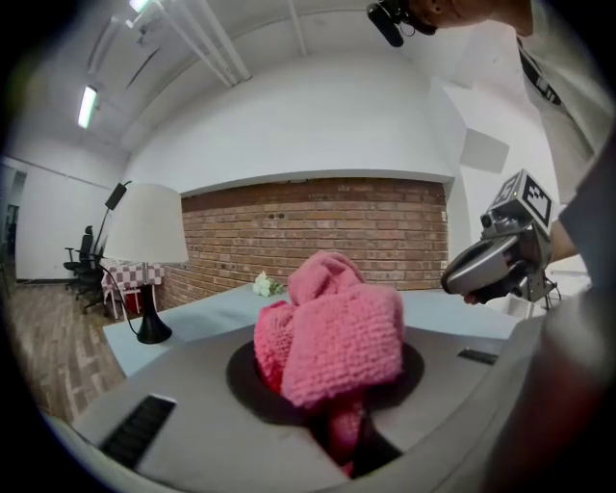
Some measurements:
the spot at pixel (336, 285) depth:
0.086 m
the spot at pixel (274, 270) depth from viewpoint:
0.865 m
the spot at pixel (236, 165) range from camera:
0.824 m
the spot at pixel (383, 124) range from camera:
0.683 m
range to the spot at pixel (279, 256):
0.866 m
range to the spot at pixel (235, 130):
0.861 m
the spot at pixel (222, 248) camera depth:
0.940 m
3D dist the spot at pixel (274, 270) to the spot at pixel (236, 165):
0.739 m
